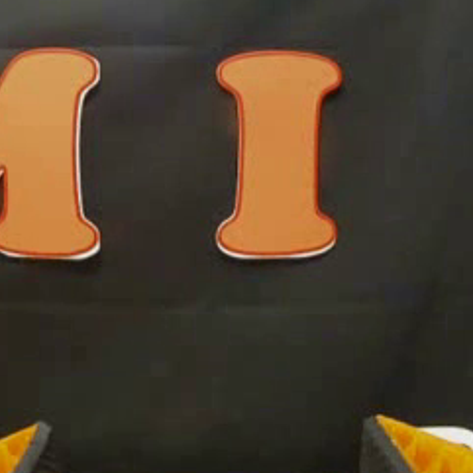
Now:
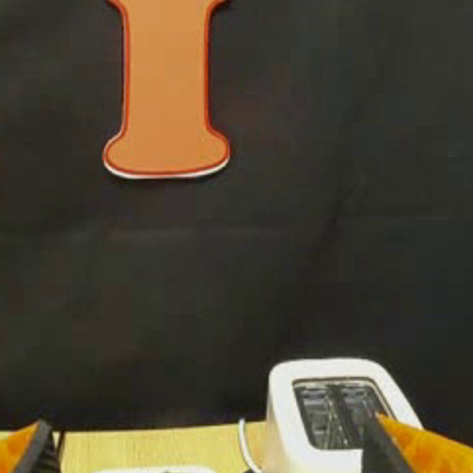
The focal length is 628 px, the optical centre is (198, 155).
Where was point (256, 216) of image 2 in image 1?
[358, 294]
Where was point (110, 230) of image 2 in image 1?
[220, 305]
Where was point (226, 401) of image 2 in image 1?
[321, 463]
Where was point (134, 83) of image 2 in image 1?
[247, 168]
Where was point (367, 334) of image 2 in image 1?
[460, 401]
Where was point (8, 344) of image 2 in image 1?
[116, 408]
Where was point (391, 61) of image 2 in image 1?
out of view
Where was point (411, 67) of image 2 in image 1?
out of view
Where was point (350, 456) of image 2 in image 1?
out of view
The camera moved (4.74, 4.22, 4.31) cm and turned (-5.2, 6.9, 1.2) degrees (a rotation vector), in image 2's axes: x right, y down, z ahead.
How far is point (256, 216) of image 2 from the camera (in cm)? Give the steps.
Match in image 1: (358, 294)
Lens distortion: too large to triangulate
Depth by eye ≈ 79.1 cm
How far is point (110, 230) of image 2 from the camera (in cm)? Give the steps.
Match in image 1: (220, 305)
Lens distortion: too large to triangulate
Depth by eye ≈ 76.8 cm
